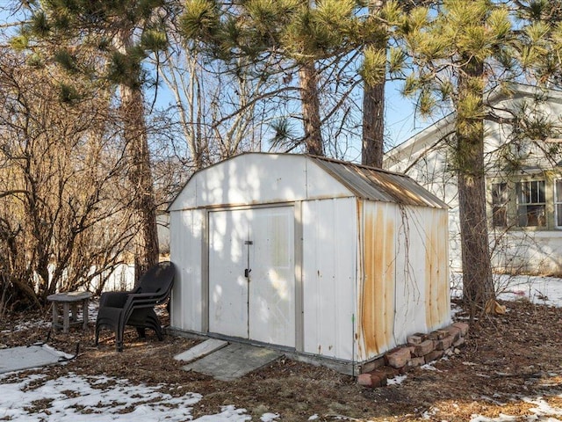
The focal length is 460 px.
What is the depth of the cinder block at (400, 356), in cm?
451.6
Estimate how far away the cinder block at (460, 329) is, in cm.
593.0
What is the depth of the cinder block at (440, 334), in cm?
534.8
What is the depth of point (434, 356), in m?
5.07
